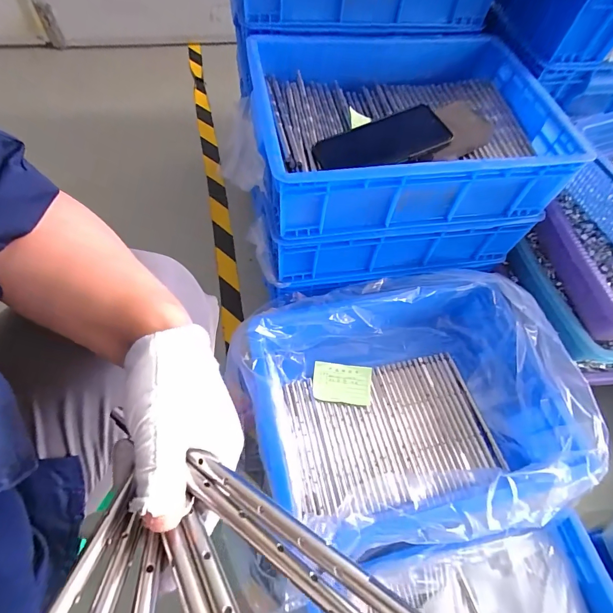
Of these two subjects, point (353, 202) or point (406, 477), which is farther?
point (406, 477)

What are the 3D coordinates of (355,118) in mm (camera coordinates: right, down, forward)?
(68, -263, 513)

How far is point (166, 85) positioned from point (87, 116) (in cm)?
37.4

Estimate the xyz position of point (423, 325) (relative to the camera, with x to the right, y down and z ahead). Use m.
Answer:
(0.202, 0.033, 0.633)

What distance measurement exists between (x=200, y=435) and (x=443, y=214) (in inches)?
17.32

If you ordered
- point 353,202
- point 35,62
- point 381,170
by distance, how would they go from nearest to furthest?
1. point 381,170
2. point 353,202
3. point 35,62

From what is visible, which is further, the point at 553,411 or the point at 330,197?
the point at 553,411

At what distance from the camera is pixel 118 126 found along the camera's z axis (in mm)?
1363

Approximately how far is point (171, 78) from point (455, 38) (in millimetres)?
948

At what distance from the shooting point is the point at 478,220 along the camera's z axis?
52.9 cm

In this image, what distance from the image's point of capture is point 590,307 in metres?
0.605

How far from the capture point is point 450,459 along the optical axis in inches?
21.84

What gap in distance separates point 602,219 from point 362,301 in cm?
39.2

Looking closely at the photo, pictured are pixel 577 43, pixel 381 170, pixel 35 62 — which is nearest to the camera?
pixel 381 170

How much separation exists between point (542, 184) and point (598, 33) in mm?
254

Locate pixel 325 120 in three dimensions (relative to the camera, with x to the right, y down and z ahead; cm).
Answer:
(2.8, -26.3, 52.1)

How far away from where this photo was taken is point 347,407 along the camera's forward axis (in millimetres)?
586

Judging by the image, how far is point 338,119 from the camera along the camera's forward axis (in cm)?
52.3

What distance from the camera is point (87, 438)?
31.1 centimetres

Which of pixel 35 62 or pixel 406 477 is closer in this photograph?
pixel 406 477

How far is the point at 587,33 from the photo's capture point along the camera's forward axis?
52.3 cm

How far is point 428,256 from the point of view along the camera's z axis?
1.918 feet

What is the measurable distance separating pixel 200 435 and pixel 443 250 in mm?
488
